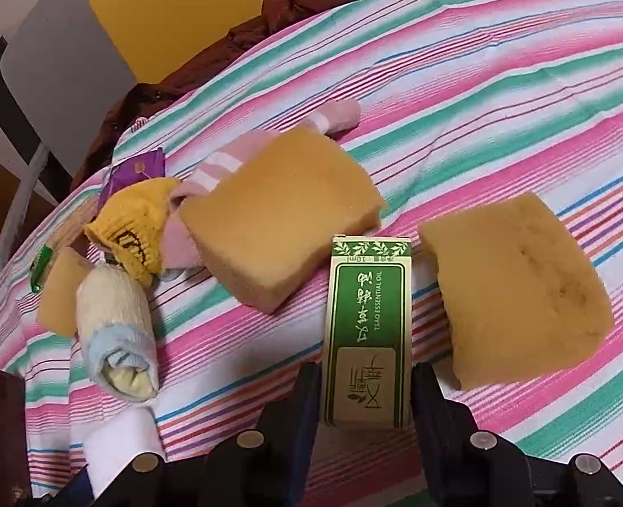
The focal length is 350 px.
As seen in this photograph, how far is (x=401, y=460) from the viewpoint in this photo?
11.6 centimetres

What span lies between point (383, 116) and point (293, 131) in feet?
0.285

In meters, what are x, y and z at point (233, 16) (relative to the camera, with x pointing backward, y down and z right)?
(-0.659, -0.534, -0.197)

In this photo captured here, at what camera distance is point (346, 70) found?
0.819ft

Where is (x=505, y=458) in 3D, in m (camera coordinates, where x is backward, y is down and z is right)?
(-0.059, 0.045, 0.041)

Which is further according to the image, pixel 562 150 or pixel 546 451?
pixel 562 150

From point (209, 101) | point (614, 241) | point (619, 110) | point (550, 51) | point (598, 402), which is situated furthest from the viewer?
point (209, 101)

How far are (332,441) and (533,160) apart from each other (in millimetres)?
171

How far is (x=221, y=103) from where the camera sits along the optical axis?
0.292 meters

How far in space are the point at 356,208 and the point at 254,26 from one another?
62.7 centimetres

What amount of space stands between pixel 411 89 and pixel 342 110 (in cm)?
5.6

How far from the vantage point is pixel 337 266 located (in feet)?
0.426

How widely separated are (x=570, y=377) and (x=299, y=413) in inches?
4.13

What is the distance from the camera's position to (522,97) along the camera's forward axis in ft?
0.587

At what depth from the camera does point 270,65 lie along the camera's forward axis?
29.1cm

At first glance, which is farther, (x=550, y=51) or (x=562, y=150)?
(x=550, y=51)

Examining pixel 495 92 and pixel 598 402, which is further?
pixel 495 92

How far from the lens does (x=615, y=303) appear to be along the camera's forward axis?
108 mm

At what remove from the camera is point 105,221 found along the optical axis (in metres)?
0.171

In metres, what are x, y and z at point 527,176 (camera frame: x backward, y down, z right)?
(-0.154, -0.042, 0.109)

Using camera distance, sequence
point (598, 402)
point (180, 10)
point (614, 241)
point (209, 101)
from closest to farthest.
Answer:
1. point (598, 402)
2. point (614, 241)
3. point (209, 101)
4. point (180, 10)

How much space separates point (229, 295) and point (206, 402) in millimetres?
57

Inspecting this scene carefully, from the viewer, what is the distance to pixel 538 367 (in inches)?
3.82
